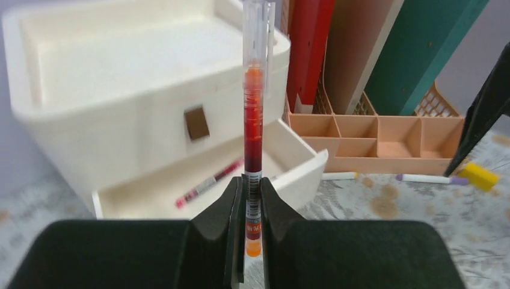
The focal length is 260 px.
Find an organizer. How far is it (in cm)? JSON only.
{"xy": [377, 144], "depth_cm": 46.5}
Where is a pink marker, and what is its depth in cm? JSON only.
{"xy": [207, 183], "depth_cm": 35.3}
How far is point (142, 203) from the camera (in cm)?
32.6
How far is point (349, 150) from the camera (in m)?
0.483
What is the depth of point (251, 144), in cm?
12.2
